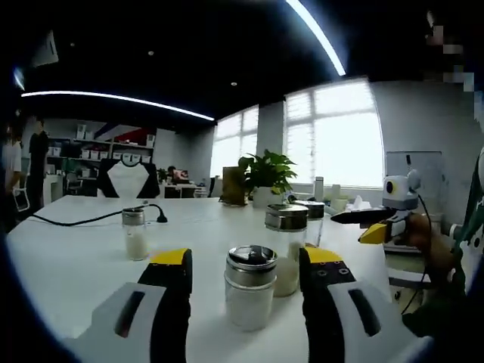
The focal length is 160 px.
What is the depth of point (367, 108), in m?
1.70
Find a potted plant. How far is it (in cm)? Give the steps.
Location: (268, 173)
Opposite edges: (244, 184), (291, 171)
Size in the image = √((291 - 244)² + (184 - 171)²) = 49 px
Real size ≈ 30.2 cm
Distance from the camera = focal length × real size / size in the image = 160 × 30.2 / 49 = 98.6 cm
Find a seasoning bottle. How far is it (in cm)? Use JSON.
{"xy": [133, 215], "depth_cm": 21.2}
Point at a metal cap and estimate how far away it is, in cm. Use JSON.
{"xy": [283, 217], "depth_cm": 17.4}
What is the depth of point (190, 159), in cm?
508.8
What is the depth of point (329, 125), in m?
2.18
